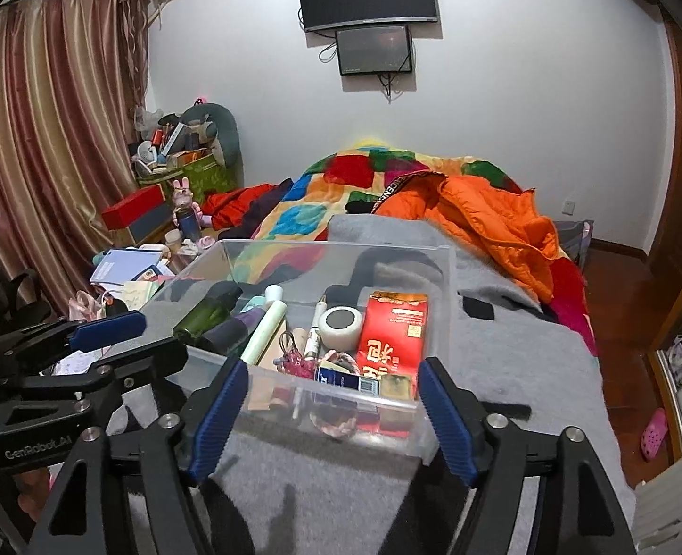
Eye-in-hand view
Prompt: How far back from the lens is the point at <350, 488>?
Response: The point at <350, 488> is at a depth of 15.3cm.

Prompt: Please tell me whether the point at <144, 193> or the point at <404, 457> is farther from the camera.
Response: Seen from the camera, of the point at <144, 193> and the point at <404, 457> the further one is the point at <144, 193>.

Prompt: please estimate depth for the point at <234, 233>
Response: Measured from the camera, the point at <234, 233> is 94.7cm away.

Prompt: Guess how far the point at <177, 157> is from the lens.
Response: Seen from the camera, the point at <177, 157> lies at a depth of 148.6cm.

Prompt: What's the spatial distance between the point at <481, 228> and the point at <350, 488>?
Response: The point at <481, 228> and the point at <350, 488> are 41.8cm apart.

Prompt: What's the distance from my viewpoint to the point at <481, 228>?
Response: The point at <481, 228> appears at a camera distance of 43.2cm.

Prompt: How far off is the point at <200, 317> from whoever took this picture?
Response: The camera's distance to the point at <200, 317> comes out to 25.8cm.

